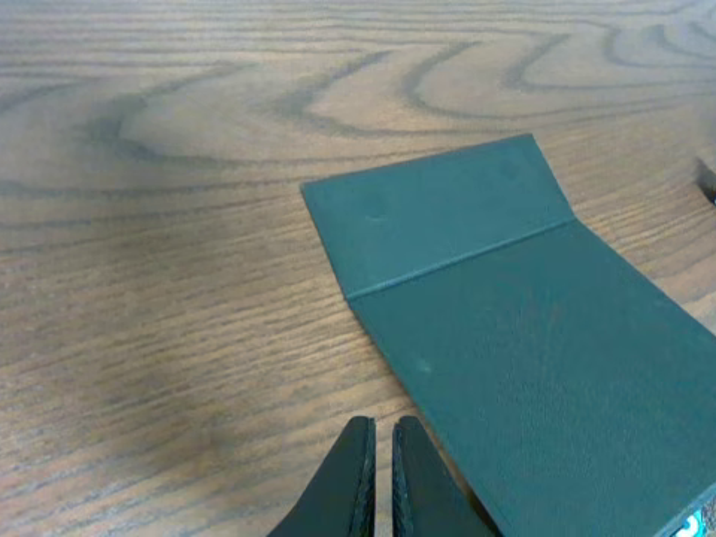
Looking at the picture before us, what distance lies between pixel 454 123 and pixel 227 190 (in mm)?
178

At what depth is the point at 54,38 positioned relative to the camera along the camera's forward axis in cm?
28.6

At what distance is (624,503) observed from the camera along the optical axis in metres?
0.210

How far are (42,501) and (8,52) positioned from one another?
235mm

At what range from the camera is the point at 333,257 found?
29.2 cm

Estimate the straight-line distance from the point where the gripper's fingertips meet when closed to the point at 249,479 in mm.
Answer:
170

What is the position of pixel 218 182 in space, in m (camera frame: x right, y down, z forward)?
(-0.081, -0.050, 0.287)

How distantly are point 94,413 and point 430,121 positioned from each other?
0.278m

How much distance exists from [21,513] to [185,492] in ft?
0.211

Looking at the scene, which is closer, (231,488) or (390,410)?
(231,488)

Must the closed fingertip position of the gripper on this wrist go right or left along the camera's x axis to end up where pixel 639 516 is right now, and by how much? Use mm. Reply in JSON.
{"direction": "right", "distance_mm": 121}

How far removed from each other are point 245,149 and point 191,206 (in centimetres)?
5.0

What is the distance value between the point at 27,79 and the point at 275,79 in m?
0.138

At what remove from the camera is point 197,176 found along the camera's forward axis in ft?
0.932

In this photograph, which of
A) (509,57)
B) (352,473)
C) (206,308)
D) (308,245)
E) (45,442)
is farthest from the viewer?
(509,57)

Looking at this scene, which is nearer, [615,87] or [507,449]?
[507,449]

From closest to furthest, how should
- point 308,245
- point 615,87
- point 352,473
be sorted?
point 352,473 → point 308,245 → point 615,87

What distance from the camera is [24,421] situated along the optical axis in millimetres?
220

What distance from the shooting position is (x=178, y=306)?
256 mm

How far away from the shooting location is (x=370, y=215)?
310mm

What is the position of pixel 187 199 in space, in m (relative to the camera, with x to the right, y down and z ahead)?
(-0.096, -0.039, 0.278)

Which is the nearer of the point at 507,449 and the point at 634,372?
the point at 507,449

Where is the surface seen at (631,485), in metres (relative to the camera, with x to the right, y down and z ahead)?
(0.127, 0.101, 0.217)

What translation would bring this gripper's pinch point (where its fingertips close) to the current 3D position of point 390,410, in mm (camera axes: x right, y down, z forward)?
(14, 46, 177)

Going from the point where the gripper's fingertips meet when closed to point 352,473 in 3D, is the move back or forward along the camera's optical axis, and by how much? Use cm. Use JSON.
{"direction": "back", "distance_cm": 2.6}

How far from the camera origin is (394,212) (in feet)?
1.039

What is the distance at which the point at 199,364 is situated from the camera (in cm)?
25.0
